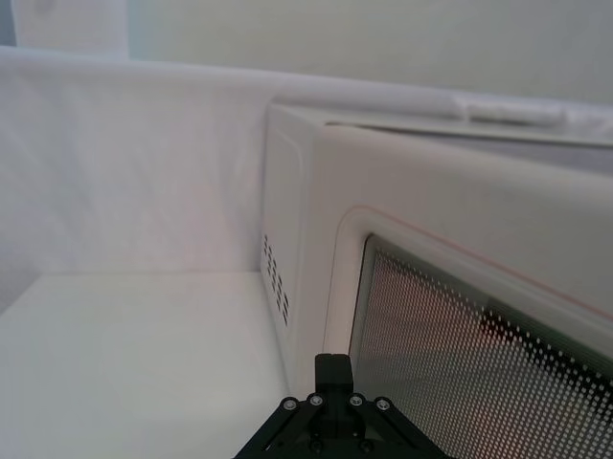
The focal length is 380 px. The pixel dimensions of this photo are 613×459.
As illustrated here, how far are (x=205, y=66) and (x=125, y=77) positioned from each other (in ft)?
0.320

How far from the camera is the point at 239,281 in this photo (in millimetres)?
576

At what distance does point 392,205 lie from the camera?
20.3 centimetres

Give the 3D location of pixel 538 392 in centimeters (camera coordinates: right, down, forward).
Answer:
(8.8, 6.3, 14.5)

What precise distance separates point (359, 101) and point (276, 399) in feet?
1.317

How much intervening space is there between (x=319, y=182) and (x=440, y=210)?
103mm

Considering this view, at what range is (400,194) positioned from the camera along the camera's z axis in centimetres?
19.6

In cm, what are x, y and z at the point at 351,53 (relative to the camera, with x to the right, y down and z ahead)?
(7.0, -29.2, 62.4)

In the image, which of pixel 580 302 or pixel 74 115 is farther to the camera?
pixel 74 115

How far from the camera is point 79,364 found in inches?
15.04

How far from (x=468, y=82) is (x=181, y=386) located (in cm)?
67.3

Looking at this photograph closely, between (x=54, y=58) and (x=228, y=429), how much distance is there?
1.497ft

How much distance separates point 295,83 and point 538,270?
1.475 ft

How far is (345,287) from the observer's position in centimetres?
25.3

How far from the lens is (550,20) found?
690 mm

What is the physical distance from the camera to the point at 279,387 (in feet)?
1.273

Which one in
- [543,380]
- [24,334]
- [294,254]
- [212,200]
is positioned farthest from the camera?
[212,200]

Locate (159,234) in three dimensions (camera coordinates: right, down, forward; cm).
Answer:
(-21.9, 0.7, 55.2)

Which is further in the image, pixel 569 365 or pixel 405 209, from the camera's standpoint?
pixel 405 209

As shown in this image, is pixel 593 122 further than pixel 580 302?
Yes

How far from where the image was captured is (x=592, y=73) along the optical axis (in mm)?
751

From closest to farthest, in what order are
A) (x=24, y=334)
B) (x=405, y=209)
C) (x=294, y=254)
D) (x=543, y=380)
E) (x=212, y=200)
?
1. (x=543, y=380)
2. (x=405, y=209)
3. (x=294, y=254)
4. (x=24, y=334)
5. (x=212, y=200)

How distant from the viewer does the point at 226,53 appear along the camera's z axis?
588 mm
